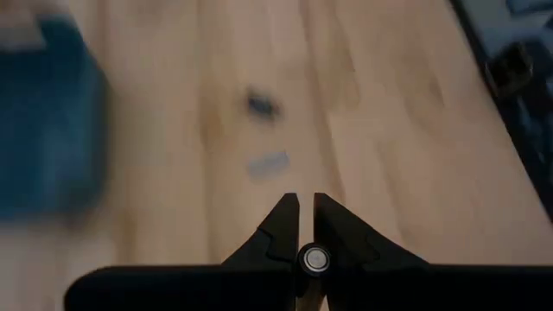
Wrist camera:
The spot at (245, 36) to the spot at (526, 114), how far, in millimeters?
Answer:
Around 330 millimeters.
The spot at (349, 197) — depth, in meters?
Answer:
Depth: 0.283 meters.
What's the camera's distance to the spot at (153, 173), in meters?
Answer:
0.290 meters or so.
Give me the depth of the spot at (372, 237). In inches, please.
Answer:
Around 2.8 inches.
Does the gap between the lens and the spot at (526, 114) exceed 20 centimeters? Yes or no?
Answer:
yes
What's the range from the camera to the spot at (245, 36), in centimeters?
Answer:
The depth is 34.9 centimeters.
